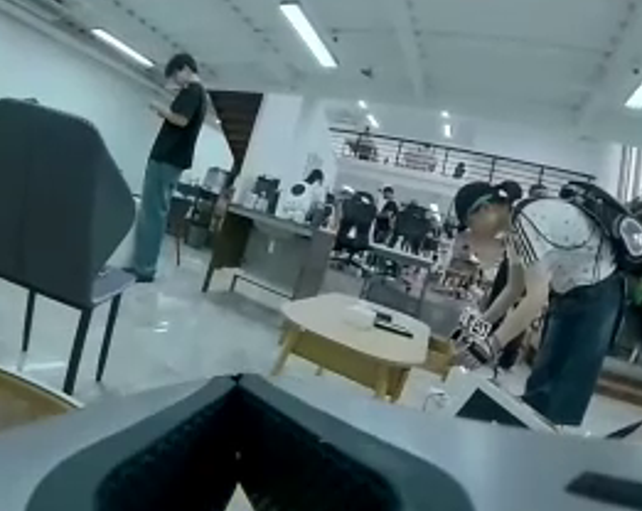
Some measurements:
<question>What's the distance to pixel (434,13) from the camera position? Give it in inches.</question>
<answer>117.4 inches.</answer>
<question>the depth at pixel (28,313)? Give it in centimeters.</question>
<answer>104.9 centimeters.</answer>
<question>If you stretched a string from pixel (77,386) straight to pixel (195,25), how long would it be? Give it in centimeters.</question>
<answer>460.7 centimeters.</answer>
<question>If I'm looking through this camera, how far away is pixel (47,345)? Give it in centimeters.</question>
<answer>119.3 centimeters.</answer>
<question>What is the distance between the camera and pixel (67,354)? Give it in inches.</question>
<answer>47.3 inches.</answer>
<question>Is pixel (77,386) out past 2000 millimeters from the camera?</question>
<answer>No.</answer>
